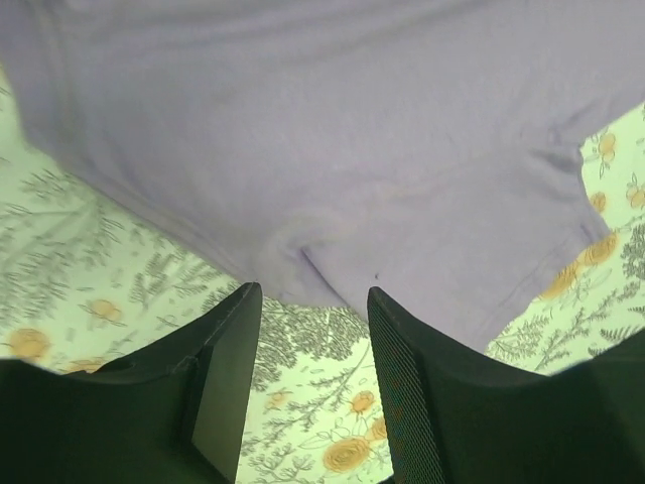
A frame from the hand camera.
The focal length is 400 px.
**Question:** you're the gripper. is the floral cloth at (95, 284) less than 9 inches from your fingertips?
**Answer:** yes

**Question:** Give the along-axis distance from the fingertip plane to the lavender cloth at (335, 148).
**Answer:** Still 95 millimeters.

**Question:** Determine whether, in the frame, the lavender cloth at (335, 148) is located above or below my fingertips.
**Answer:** In the frame, the lavender cloth at (335, 148) is above the fingertips.

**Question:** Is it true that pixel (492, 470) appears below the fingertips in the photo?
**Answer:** Yes.

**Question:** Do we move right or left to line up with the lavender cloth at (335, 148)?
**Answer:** I'd say right.

